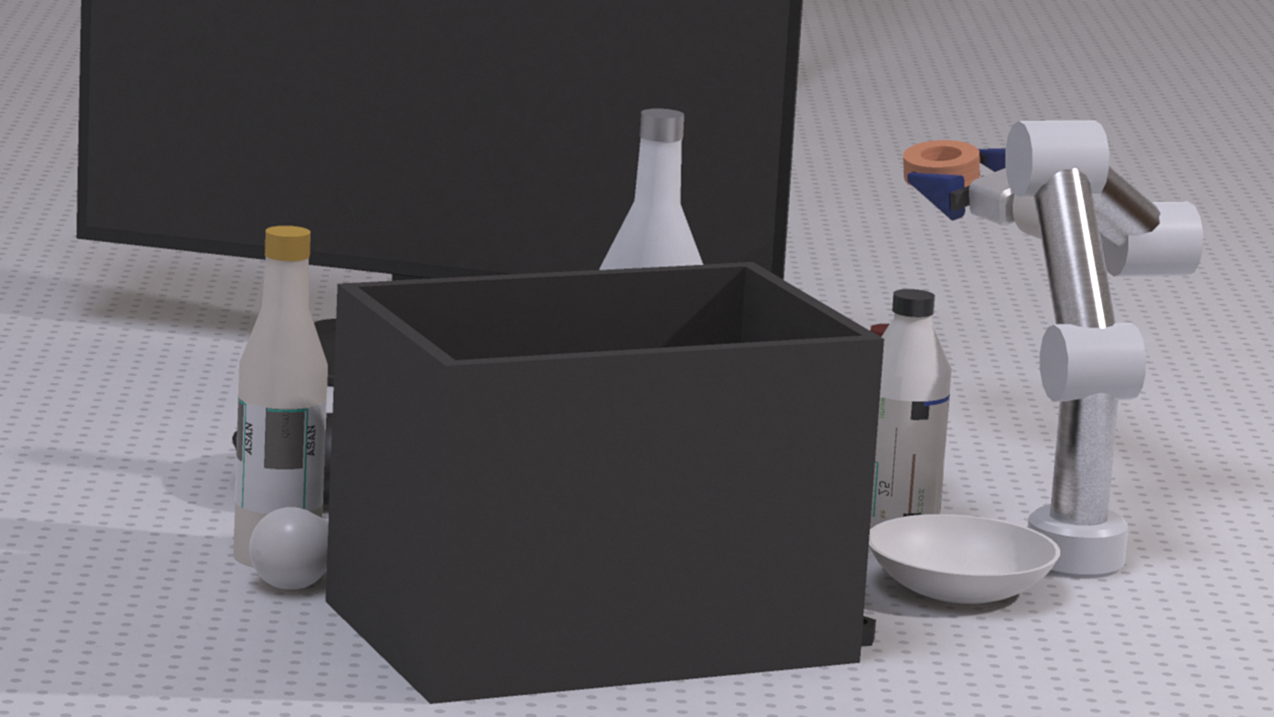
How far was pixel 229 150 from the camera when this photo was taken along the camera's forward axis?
327.2 cm

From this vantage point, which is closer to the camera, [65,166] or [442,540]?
[442,540]

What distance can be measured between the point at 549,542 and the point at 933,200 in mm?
649

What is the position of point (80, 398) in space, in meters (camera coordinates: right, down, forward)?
(-0.430, 0.031, 3.149)

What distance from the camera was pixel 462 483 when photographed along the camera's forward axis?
251.3 centimetres

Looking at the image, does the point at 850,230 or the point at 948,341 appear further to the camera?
the point at 850,230

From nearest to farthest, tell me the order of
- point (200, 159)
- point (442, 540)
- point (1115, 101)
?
point (442, 540), point (200, 159), point (1115, 101)

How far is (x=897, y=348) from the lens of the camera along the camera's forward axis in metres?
2.893

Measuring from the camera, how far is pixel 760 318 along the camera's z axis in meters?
2.751

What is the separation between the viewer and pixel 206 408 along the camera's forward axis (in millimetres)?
3140

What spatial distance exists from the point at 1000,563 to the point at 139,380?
74.7 centimetres

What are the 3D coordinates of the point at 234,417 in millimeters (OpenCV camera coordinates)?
(-309, 45, 3123)

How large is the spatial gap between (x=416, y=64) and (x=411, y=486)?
0.736 metres

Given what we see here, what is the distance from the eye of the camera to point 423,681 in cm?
255.4

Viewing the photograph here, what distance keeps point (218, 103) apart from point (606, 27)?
1.075 feet

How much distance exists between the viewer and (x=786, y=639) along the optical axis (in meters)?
2.636

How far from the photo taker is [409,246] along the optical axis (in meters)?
3.258
